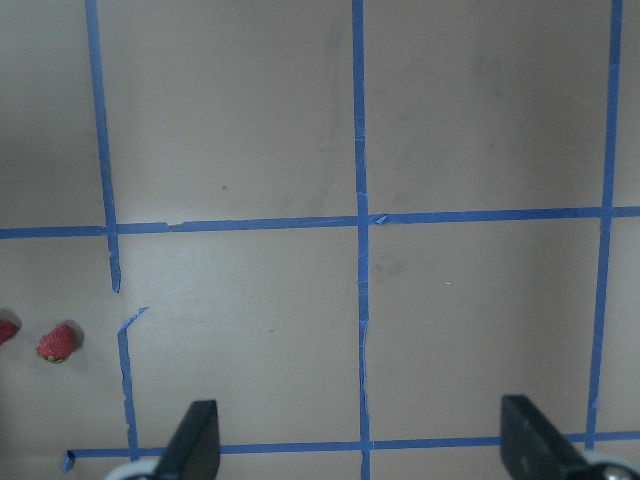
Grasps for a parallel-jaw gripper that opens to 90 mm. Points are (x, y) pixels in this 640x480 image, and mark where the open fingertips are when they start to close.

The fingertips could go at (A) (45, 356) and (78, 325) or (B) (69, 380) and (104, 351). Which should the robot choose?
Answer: A

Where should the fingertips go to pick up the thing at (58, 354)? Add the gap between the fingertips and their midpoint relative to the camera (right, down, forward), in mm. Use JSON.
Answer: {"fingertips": [[46, 321], [78, 362]], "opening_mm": 51, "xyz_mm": [-257, 100, 460]}

